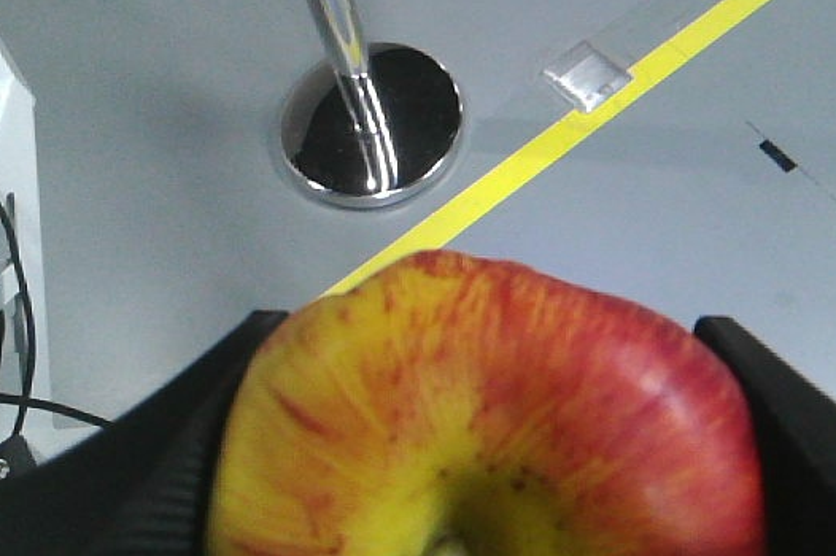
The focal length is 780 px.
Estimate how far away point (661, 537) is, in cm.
8.6
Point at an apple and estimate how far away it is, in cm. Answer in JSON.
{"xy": [463, 418], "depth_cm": 9.2}
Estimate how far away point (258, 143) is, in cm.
133.2
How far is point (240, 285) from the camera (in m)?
1.21
